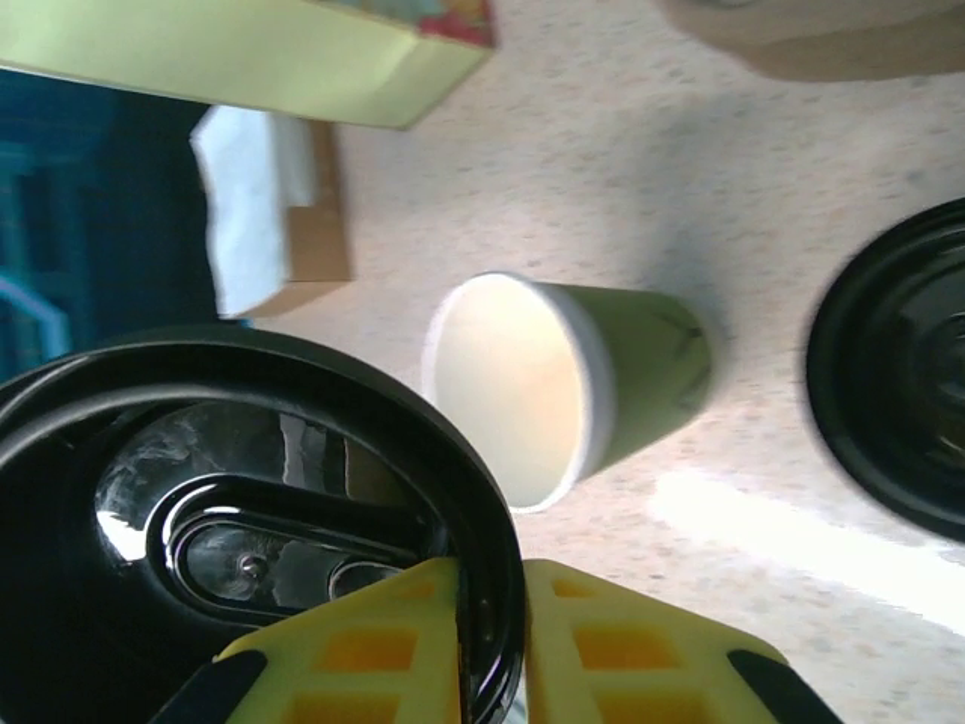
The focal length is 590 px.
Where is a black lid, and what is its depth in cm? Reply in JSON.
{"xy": [885, 346], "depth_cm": 17.5}
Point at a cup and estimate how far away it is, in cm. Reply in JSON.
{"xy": [531, 362], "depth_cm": 26.2}
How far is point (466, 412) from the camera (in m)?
0.252
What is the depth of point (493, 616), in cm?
8.3
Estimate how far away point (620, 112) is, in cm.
28.9
